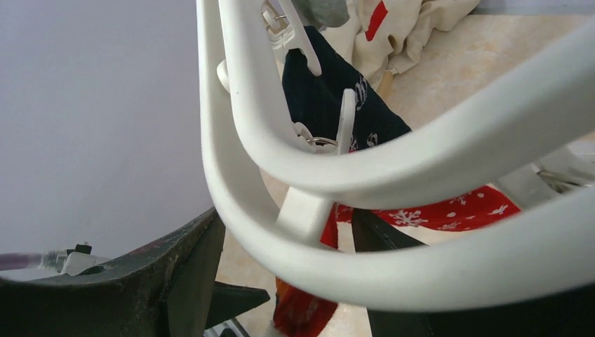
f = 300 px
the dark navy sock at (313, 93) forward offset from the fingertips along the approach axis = 0.063 metres
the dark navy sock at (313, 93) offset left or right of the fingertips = 0.013 metres right
